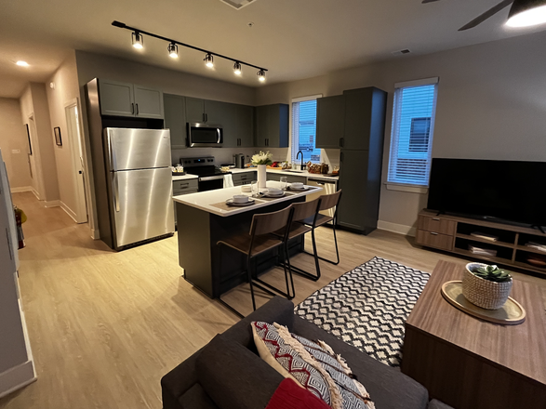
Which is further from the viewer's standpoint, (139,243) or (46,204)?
(46,204)

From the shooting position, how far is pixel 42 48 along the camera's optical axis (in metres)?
3.55

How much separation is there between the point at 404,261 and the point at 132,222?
3.66 meters

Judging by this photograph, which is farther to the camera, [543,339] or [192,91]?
[192,91]

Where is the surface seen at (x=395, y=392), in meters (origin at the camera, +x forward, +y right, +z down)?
(1.12, 0.49, 0.76)

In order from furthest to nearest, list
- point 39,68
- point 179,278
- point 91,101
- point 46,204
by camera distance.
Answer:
point 46,204 → point 39,68 → point 91,101 → point 179,278

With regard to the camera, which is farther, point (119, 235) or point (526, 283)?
point (119, 235)

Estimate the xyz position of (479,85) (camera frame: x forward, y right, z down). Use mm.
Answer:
(3622, 2646, -1536)

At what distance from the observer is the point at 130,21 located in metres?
2.81

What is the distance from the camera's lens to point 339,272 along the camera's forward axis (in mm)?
3213

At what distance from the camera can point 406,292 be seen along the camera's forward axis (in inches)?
111

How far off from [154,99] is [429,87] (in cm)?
400

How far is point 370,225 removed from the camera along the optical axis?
4.62 m

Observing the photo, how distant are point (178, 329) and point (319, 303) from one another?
4.17 ft

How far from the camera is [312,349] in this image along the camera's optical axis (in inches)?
43.0

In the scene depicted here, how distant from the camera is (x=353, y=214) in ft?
14.8

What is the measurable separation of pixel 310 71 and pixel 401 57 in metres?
1.46

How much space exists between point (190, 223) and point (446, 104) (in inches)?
149

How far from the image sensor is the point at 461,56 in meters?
3.69

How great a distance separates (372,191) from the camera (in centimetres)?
449

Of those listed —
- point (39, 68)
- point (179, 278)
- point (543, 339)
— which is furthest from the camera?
point (39, 68)

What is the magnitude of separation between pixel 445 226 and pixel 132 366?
3.78m

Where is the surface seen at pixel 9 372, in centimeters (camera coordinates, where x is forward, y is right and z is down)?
(159, -158, 100)
